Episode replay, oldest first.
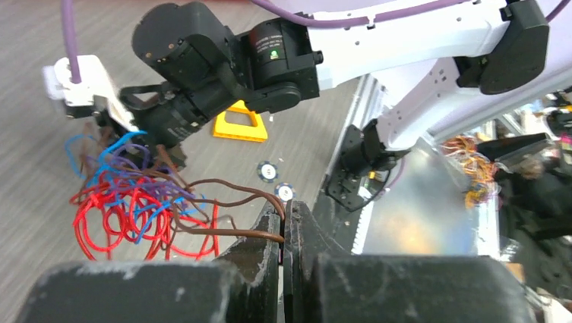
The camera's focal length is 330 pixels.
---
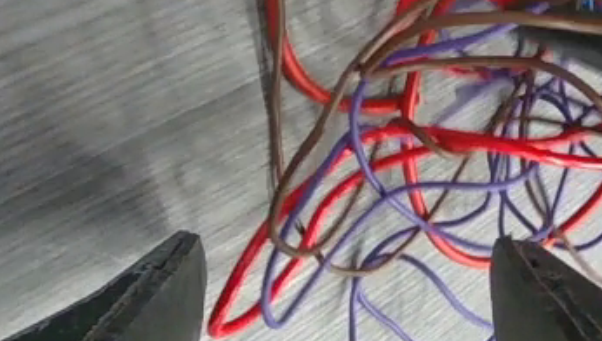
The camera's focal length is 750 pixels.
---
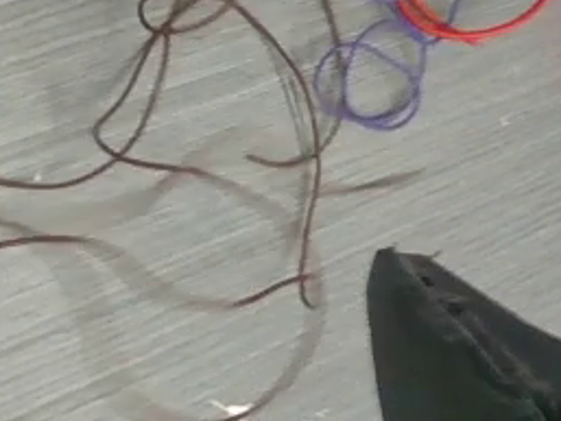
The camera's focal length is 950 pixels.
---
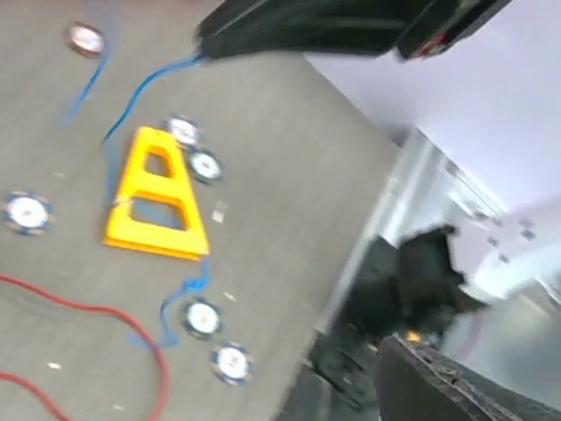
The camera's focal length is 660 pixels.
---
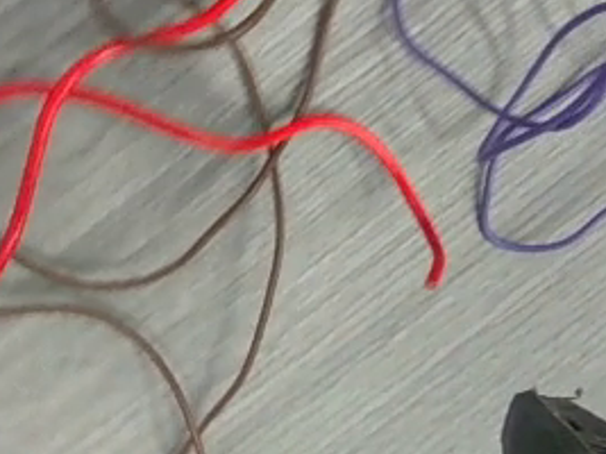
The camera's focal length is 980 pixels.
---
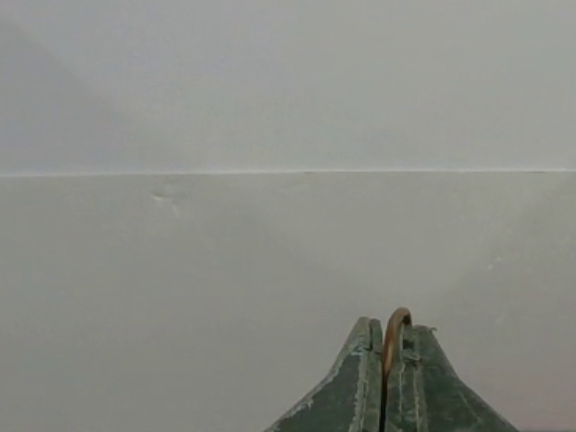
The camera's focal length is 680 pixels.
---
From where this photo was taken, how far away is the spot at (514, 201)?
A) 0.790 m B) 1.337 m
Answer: A
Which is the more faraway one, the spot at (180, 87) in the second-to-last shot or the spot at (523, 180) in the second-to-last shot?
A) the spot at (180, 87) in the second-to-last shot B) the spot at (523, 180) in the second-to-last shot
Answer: B
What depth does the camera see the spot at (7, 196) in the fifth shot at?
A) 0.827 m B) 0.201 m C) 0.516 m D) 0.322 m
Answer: B
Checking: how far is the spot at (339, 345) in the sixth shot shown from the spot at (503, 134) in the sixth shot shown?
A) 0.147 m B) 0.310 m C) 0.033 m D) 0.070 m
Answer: B
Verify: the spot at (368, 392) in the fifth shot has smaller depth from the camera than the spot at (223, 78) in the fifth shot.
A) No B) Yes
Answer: A
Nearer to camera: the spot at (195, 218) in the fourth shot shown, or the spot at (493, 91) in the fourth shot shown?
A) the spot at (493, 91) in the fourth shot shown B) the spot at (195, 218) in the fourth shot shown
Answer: B
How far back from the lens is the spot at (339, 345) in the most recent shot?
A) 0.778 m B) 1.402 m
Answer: A
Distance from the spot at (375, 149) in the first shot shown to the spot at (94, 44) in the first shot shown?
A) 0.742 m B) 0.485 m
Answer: B
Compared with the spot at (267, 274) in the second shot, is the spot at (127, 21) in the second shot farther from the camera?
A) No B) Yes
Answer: A
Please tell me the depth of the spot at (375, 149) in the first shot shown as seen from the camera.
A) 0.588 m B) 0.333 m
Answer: A
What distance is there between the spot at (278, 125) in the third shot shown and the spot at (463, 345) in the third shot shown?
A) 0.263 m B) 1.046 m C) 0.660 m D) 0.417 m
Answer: A
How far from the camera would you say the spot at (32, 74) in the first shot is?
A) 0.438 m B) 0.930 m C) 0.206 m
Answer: A
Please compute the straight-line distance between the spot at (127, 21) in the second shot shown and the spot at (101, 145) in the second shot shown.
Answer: 0.024 m
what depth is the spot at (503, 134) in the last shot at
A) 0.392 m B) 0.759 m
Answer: B
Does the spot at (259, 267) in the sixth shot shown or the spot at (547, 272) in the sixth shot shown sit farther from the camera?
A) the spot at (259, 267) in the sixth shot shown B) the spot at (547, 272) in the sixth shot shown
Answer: B
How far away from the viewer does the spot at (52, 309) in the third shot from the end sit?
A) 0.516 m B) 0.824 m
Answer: A
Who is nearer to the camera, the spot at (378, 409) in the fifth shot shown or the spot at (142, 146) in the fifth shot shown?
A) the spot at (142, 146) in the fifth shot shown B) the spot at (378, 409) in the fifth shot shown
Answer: A
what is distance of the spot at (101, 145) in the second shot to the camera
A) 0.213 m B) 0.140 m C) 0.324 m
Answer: B
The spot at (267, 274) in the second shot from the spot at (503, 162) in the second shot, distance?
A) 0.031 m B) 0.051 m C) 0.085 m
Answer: C
